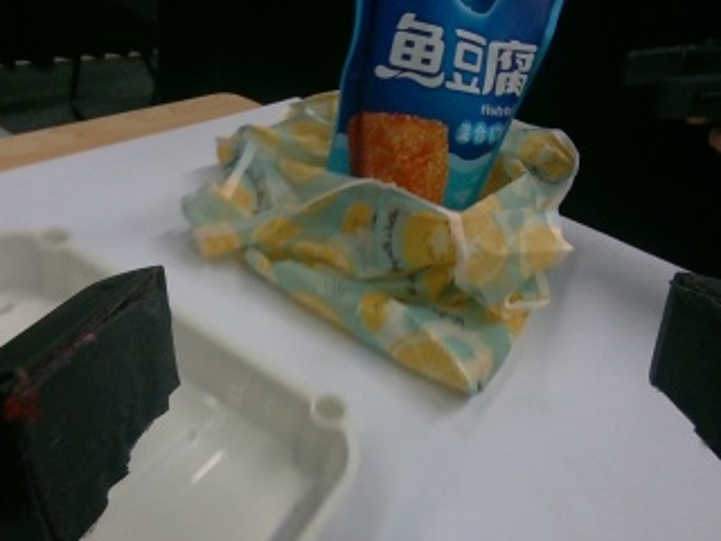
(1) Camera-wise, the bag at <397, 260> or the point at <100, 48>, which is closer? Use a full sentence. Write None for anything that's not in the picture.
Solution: Depth-wise, of the bag at <397, 260> and the point at <100, 48>, the nearer is the bag at <397, 260>.
